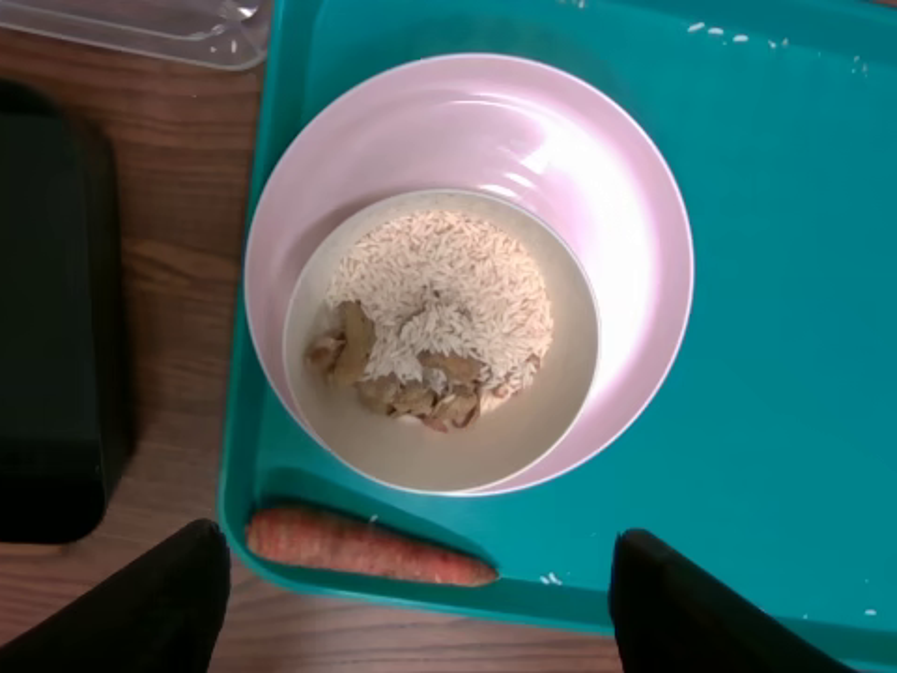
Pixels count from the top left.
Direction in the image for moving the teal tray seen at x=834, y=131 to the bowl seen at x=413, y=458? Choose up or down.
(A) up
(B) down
(B)
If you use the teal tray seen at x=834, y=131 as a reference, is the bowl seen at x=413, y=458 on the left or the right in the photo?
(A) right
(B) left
(B)
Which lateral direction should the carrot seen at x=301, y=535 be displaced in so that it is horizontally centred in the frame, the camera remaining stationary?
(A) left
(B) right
(B)
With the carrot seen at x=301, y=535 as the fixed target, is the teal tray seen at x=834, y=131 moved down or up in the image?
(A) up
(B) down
(B)
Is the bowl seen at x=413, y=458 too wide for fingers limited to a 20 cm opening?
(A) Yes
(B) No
(B)
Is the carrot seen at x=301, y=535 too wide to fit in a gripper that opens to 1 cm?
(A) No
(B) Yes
(B)
